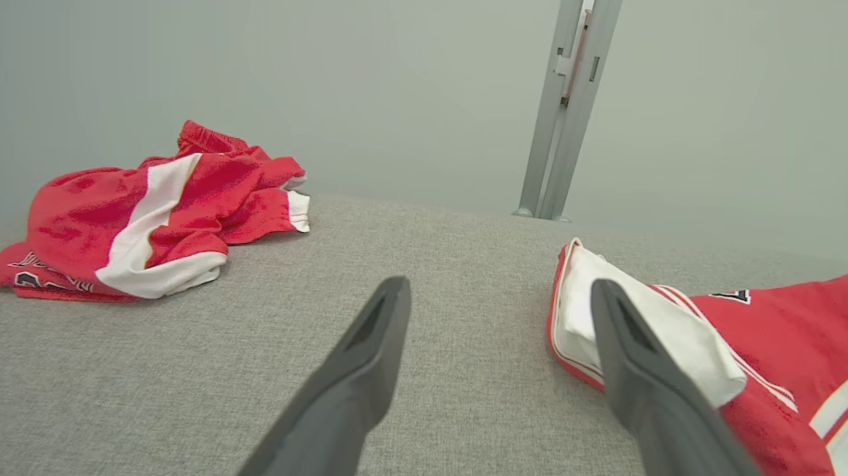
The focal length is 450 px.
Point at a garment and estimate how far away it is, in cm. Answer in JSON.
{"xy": [136, 228], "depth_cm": 28.9}
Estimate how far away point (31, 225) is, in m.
0.266
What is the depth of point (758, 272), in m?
0.431
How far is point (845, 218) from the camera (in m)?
0.826
